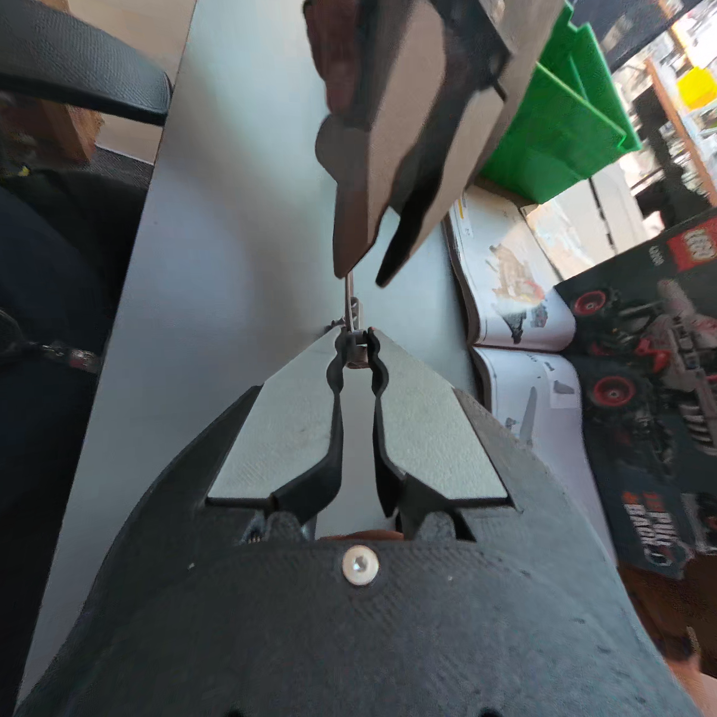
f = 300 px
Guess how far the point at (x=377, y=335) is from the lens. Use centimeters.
12.5
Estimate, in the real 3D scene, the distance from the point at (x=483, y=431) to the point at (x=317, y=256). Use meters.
0.178
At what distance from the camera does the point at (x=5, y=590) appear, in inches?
7.3
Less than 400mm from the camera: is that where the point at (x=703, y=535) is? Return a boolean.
True
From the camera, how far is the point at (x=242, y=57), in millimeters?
241
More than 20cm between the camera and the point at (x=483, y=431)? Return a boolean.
False
